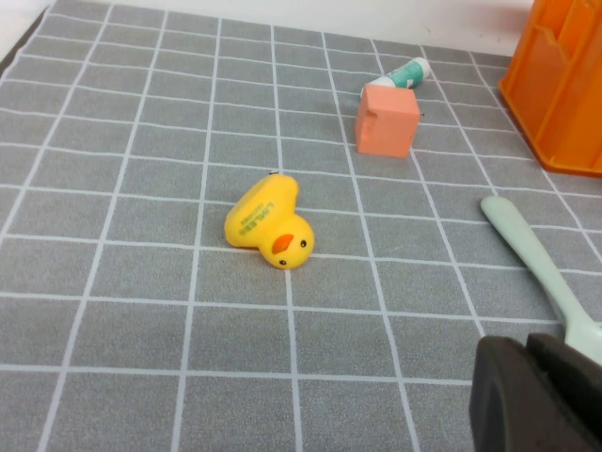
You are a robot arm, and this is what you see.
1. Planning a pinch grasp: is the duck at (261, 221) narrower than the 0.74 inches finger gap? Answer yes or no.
No
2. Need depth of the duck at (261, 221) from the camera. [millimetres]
Roughly 285 millimetres
